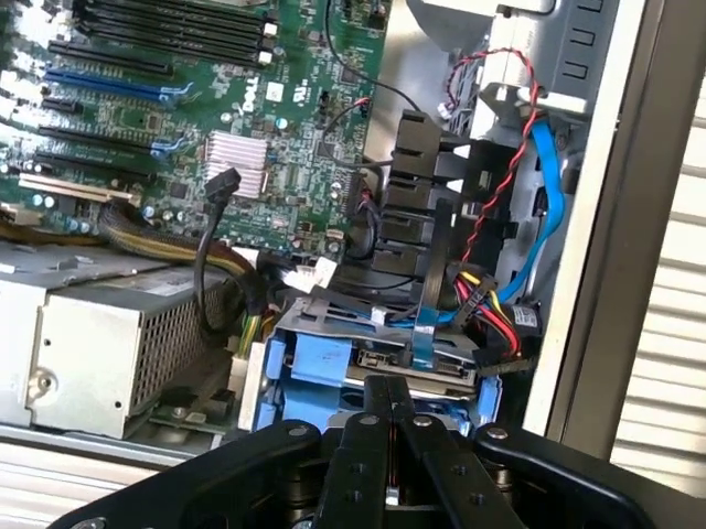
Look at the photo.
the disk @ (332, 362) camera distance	21.0 cm
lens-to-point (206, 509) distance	8.2 cm
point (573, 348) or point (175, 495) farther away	point (573, 348)
